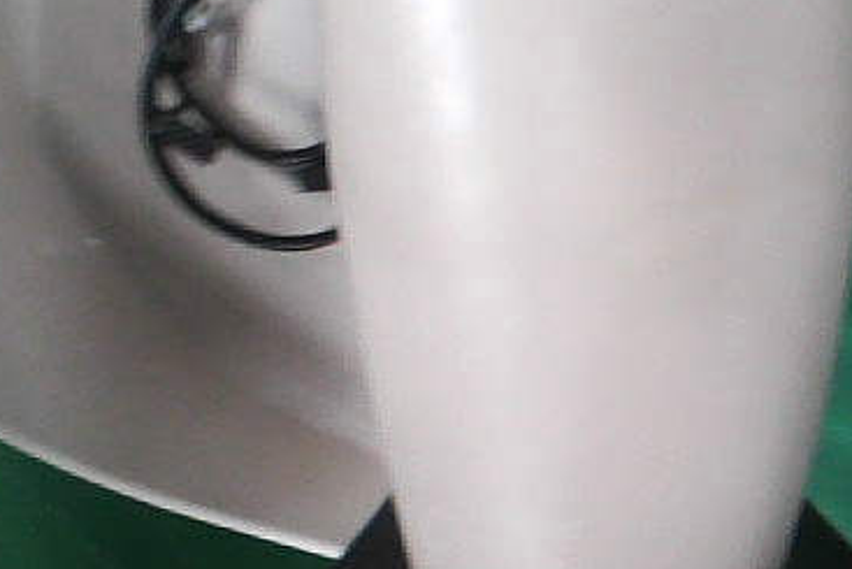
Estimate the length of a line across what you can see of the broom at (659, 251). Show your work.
True size ≈ 3.7 cm
Endpoints: (347, 251), (850, 251)
Apparent size = 850 - 347 = 503 px
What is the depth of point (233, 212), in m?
0.277
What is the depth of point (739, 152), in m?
0.074
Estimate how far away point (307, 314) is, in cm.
26.9
